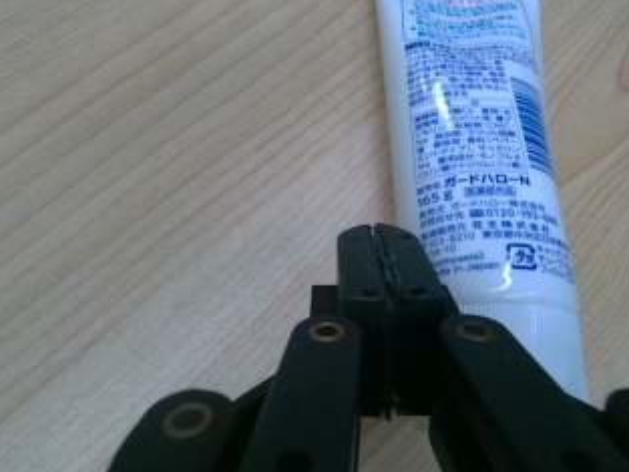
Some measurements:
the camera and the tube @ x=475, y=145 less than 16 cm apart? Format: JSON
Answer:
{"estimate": true}
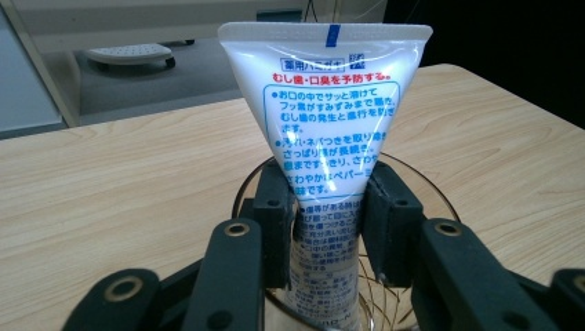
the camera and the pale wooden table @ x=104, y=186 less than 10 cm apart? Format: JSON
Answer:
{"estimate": false}
